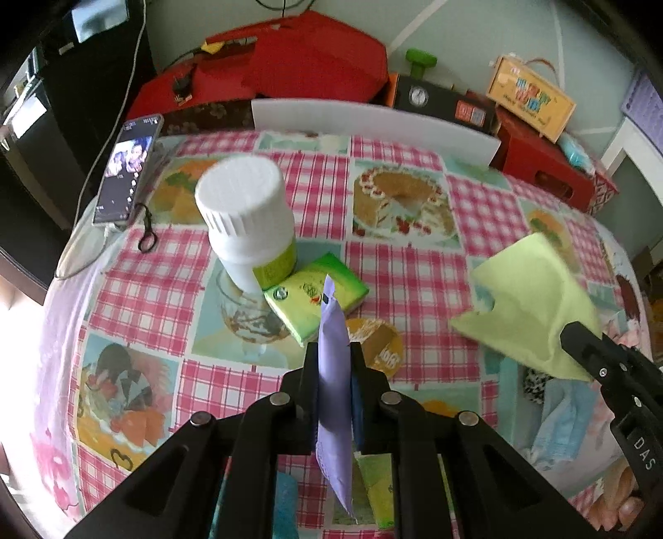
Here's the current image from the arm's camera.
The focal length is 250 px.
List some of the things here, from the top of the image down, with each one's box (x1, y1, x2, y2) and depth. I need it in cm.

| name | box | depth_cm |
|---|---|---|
| black box | [382, 74, 495, 134] | 27.5 |
| white plastic bottle | [195, 154, 296, 294] | 11.8 |
| black scissors | [136, 202, 158, 254] | 21.7 |
| green soap box | [264, 253, 369, 347] | 17.9 |

